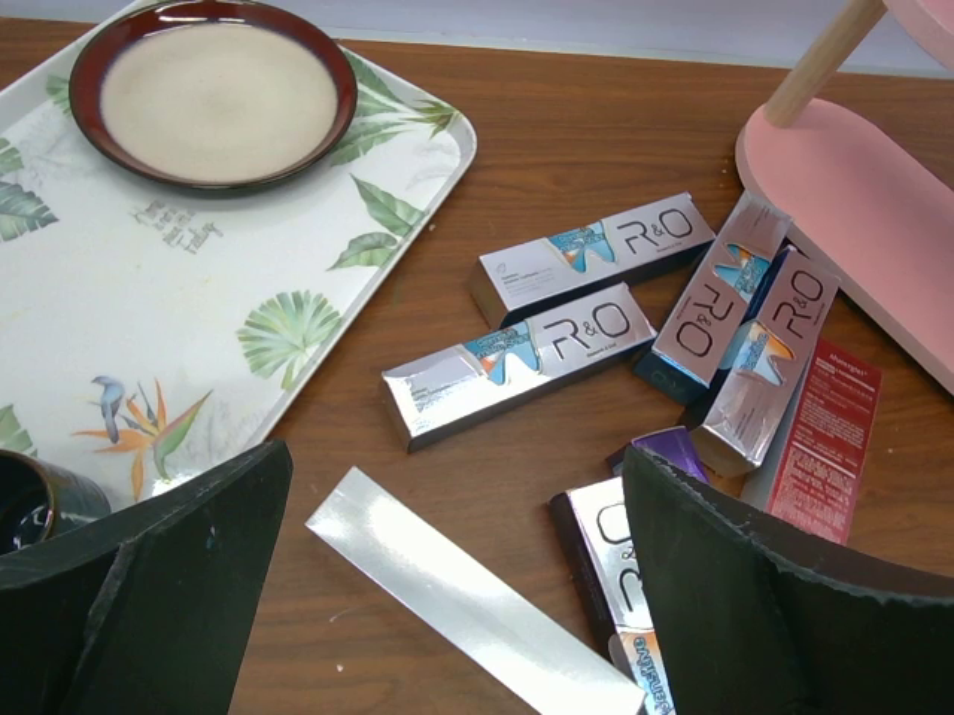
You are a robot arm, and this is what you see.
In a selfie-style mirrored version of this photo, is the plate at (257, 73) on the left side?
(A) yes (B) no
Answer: B
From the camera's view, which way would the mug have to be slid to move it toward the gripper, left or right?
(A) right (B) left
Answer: A
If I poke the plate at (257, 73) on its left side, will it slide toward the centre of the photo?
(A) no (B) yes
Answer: B
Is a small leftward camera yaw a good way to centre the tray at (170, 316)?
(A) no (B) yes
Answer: B
